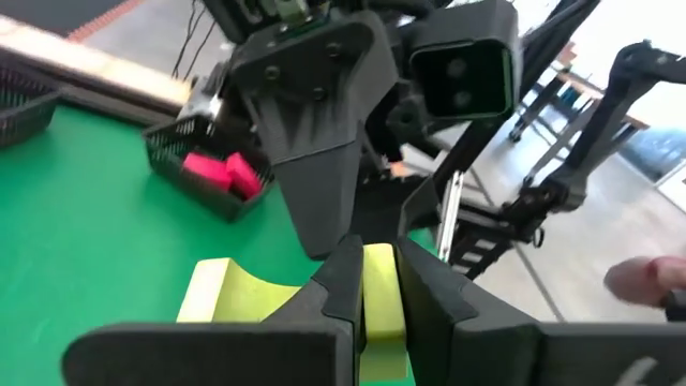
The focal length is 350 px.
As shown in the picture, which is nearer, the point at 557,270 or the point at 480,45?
the point at 480,45

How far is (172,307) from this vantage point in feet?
1.08

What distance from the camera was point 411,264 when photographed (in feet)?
0.28

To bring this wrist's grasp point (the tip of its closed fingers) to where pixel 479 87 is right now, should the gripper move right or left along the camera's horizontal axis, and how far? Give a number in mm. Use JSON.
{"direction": "right", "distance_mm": 56}

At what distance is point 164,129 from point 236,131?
92 mm

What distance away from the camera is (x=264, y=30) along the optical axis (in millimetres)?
141

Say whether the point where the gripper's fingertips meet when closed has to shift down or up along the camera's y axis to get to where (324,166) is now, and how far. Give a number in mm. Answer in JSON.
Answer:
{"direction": "up", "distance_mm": 30}

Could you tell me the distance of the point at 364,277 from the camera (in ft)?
0.30

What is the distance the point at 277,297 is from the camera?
0.12 metres

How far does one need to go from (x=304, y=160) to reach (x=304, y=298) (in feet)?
0.22

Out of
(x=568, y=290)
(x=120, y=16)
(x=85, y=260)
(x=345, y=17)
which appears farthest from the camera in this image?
(x=120, y=16)

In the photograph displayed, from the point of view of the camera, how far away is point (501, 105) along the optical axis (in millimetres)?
173

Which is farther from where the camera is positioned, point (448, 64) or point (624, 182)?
point (624, 182)

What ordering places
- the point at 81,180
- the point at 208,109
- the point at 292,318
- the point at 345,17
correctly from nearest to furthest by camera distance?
the point at 292,318, the point at 345,17, the point at 81,180, the point at 208,109

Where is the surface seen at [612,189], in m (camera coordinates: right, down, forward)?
(3.009, -0.081, 3.876)

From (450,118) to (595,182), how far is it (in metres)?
4.56

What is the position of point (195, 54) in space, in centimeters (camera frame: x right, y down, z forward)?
(-107.5, -101.7, 246.5)

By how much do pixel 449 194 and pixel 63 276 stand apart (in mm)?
539

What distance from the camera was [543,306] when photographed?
193.9cm

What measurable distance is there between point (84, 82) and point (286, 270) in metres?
0.40

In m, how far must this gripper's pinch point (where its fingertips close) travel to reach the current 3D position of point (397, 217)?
0.06

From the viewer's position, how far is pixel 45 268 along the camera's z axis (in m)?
0.30

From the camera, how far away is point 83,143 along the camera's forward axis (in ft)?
1.39

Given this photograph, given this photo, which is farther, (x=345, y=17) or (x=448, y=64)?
(x=448, y=64)

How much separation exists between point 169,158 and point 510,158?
11.324 feet

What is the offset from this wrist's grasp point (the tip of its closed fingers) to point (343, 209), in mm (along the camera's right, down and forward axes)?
(-11, -15, 10)

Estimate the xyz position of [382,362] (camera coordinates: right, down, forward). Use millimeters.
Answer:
(9, 40, 83)
